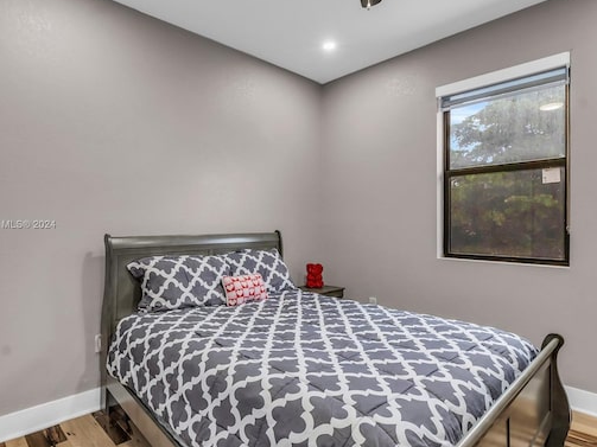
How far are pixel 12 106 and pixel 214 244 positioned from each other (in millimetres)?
1535

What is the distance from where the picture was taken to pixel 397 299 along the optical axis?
3.46 metres

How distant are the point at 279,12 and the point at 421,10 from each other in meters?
0.99

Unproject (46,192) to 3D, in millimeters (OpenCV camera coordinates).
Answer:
(-1505, -184, 2268)

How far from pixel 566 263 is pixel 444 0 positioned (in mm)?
1928

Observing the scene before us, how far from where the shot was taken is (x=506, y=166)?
294cm

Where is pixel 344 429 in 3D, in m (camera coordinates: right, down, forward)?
(0.13, 0.60, 1.13)

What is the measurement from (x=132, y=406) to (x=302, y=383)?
47.3 inches

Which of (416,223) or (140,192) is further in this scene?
(416,223)

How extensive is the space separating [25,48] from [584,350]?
12.8ft

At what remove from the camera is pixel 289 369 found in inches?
57.8

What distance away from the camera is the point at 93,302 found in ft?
8.04

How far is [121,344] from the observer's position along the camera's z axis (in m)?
2.19

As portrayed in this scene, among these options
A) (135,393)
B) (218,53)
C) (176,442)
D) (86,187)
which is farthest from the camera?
(218,53)

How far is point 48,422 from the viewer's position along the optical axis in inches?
88.9

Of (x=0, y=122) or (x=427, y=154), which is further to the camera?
(x=427, y=154)

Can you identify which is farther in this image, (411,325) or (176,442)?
(411,325)

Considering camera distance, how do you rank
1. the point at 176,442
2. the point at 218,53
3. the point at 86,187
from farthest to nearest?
the point at 218,53 > the point at 86,187 > the point at 176,442

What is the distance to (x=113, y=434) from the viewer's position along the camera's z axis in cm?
217

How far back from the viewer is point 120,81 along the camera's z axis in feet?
8.54

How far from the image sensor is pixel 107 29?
101 inches

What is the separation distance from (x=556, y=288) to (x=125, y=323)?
2.78 metres

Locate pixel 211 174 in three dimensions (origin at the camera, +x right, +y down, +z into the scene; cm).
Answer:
(-70, -39, 312)
